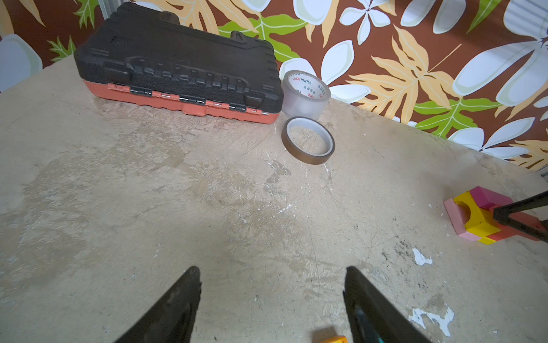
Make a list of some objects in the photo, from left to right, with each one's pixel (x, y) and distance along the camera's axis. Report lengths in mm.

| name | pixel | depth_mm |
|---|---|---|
| black and orange toolbox | [139, 55] | 250 |
| orange plastic object | [158, 99] | 266 |
| brown tape roll | [304, 156] | 298 |
| clear tape roll | [306, 95] | 406 |
| pink toy block | [458, 215] | 313 |
| yellow toy block | [481, 223] | 279 |

